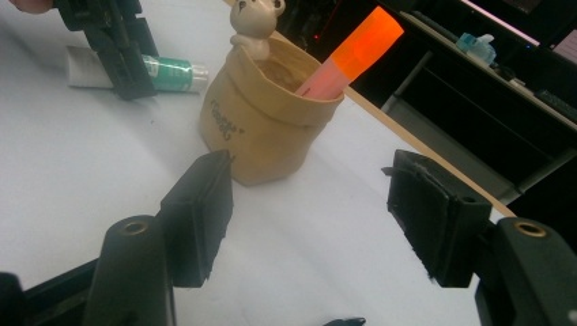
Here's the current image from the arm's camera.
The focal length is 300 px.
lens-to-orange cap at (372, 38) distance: 7 in
